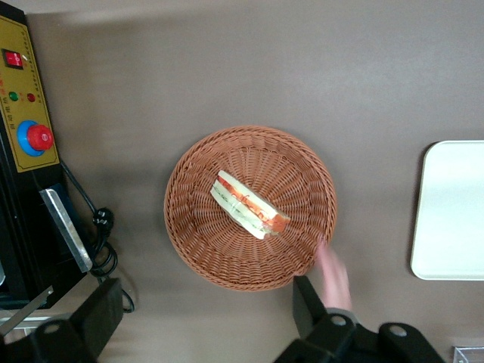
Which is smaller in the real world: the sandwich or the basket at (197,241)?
sandwich
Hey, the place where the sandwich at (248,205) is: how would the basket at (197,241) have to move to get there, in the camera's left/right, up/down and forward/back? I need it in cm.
right by 9.3, up by 7.4 and back by 9.1
